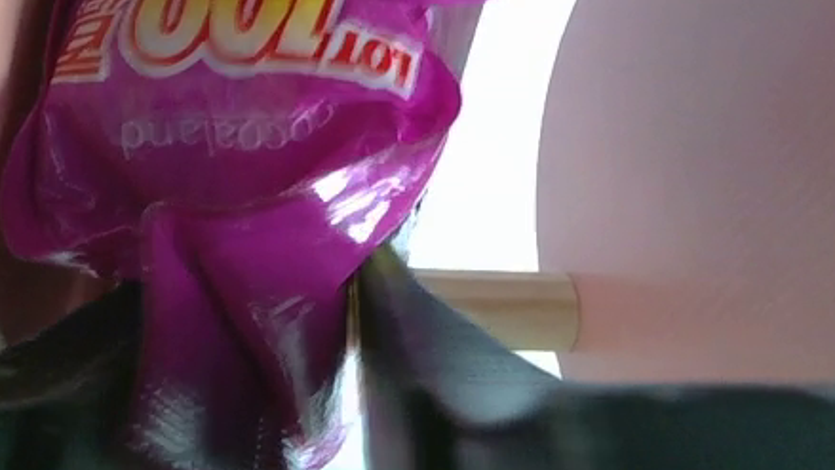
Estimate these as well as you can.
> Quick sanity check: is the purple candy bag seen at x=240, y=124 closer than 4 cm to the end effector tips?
no
